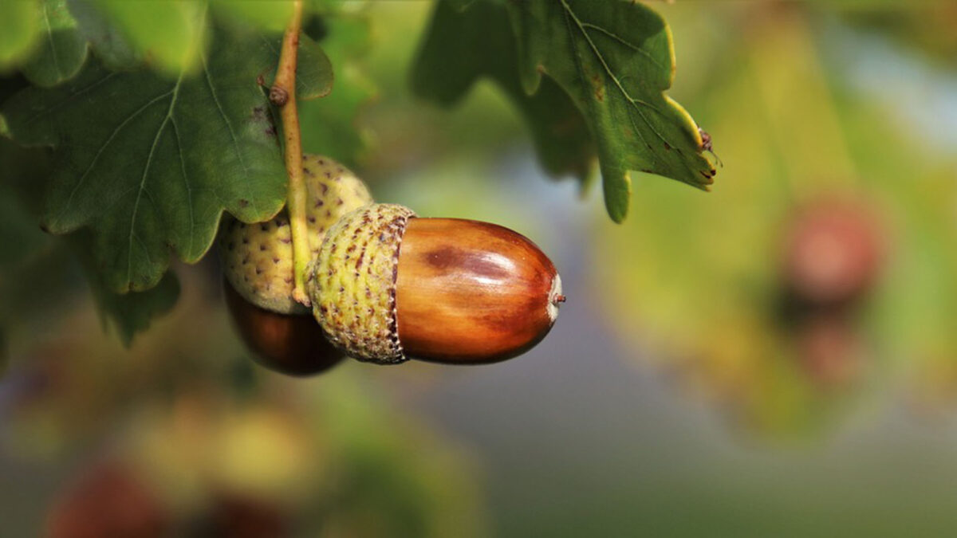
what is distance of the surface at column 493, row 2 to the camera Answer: around 9 inches
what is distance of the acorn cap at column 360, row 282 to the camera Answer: around 7 inches
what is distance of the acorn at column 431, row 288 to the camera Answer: around 7 inches
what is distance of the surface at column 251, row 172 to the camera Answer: around 7 inches
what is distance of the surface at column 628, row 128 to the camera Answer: around 7 inches
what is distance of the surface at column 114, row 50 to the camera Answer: around 7 inches
